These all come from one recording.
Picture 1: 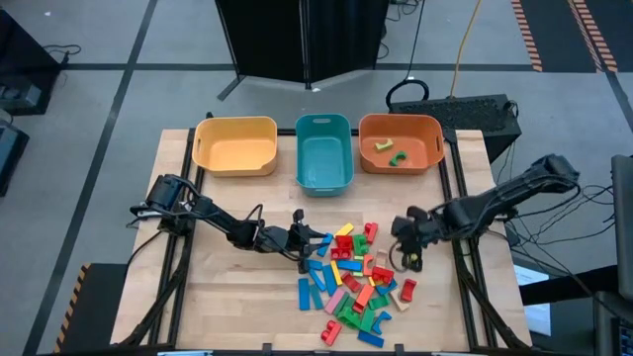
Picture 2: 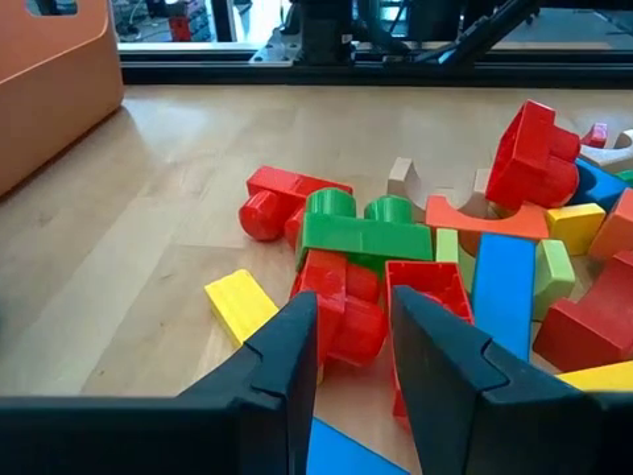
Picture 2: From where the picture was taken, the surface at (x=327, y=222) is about 0.201 m away.
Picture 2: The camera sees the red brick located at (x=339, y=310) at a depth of 0.157 m.
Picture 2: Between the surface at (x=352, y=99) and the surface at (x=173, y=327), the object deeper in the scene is the surface at (x=352, y=99).
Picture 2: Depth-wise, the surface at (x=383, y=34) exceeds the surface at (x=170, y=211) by 0.166 m.
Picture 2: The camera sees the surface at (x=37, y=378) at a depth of 0.189 m.
